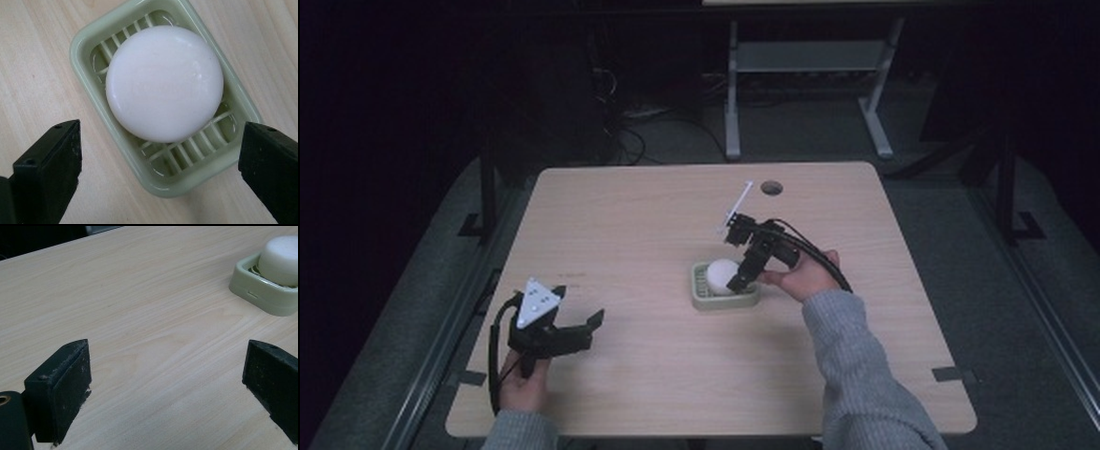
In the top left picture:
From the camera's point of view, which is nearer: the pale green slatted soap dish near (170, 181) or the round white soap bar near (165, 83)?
the round white soap bar
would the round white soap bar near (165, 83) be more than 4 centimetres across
yes
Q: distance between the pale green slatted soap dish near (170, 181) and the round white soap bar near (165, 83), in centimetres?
6.4 centimetres
